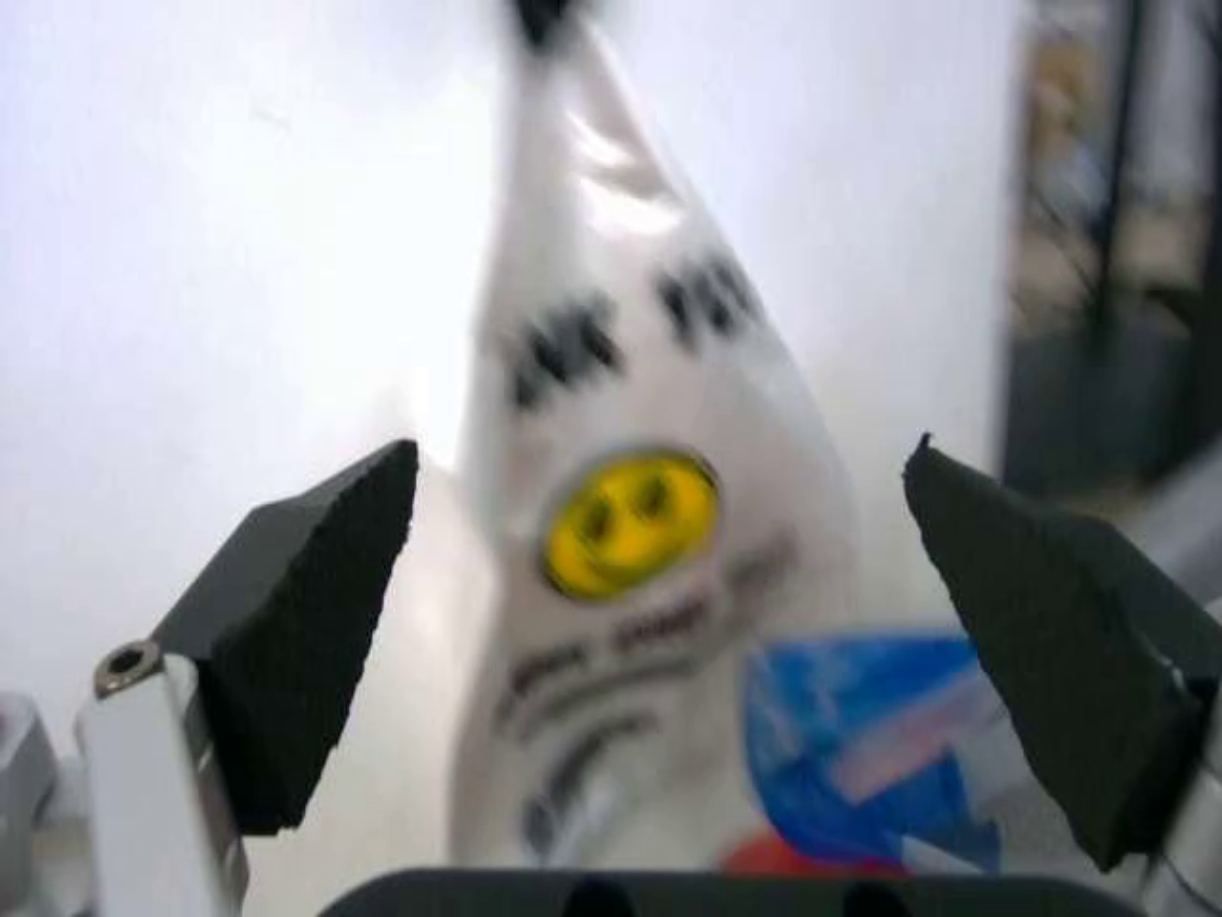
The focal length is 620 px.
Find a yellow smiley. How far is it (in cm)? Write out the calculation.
Pixel: (638, 514)
Edges: (545, 565), (711, 474)
Apparent size = sqrt((711 - 545)^2 + (565 - 474)^2) = 189 px
Physical size: about 10.6 cm
Depth = focal length * physical size / apparent size = 620 * 10.6 / 189 = 34.8 cm
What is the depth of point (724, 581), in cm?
39.4
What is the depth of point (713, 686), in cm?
41.5
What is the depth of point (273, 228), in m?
0.258
